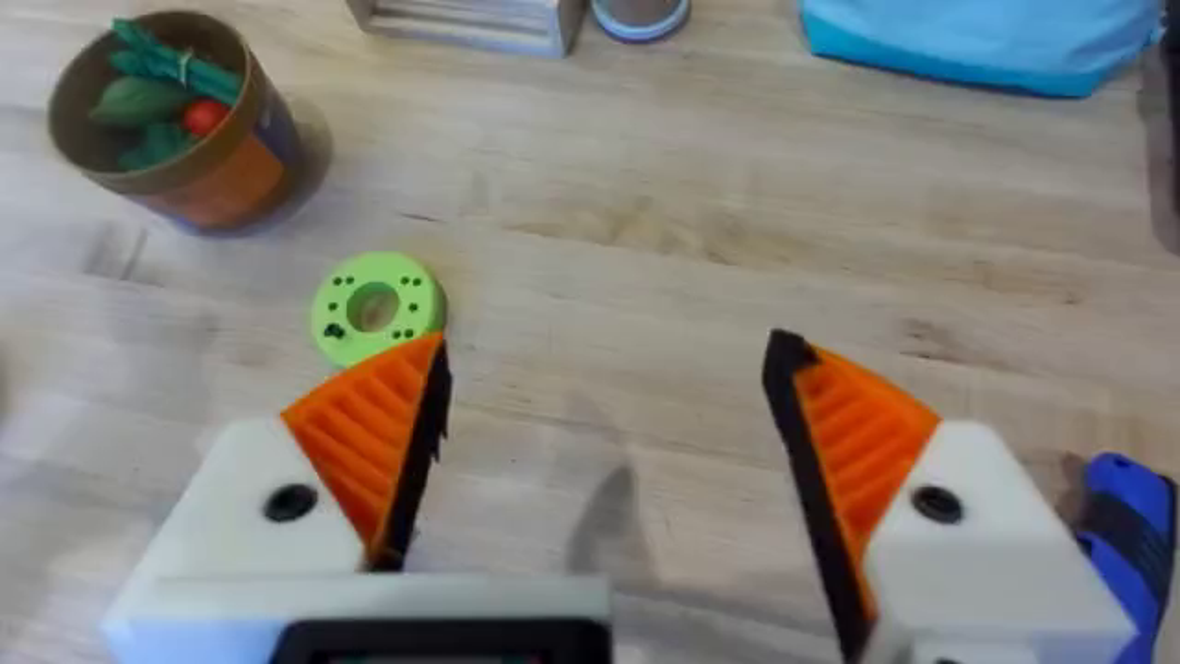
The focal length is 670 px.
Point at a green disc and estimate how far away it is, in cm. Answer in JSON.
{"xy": [378, 305], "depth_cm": 48.4}
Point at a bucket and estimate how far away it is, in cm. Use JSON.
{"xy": [218, 187], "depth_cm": 45.9}
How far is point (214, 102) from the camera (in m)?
0.48
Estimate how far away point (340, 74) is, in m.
0.56
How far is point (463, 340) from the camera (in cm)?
47.1
